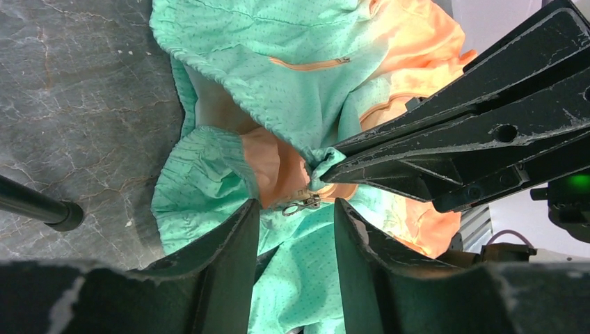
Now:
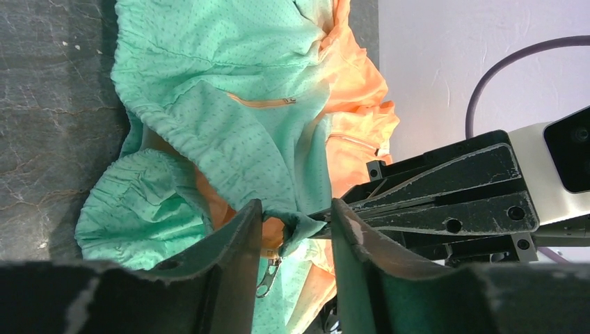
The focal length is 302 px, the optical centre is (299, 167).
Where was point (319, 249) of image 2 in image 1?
[398, 219]
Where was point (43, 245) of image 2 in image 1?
[129, 224]
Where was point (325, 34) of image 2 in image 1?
out of view
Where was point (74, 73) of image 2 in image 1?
[131, 75]
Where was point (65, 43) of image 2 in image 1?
[120, 51]
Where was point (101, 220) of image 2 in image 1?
[172, 197]
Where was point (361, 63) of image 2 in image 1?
[426, 10]
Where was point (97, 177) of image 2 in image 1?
[164, 161]
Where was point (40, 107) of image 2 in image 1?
[109, 108]
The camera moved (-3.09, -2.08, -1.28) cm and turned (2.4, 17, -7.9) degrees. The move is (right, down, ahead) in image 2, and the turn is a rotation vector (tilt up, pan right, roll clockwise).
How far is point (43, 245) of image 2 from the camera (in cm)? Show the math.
Same point in image 1: (129, 224)
Lens distortion: small
Without the rotation = (129, 224) rotated by (-2.4, -17, 7.9) degrees = (-30, 216)
Disparity in x = -30 − 43 = -73 px
Pixels from centre = -30 − 299 = -329 px
Depth = (focal length × move right − pixels from centre × move ahead) / disparity = (302 × (-3.09) − (-329) × (-1.28)) / (-73) = (-933.18 − 421.12) / (-73) = -1354.3 / (-73) = 18.6 cm
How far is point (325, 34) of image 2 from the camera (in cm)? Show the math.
Same point in image 1: out of view, so can't triangulate
Estimated depth ≈ 48.3 cm
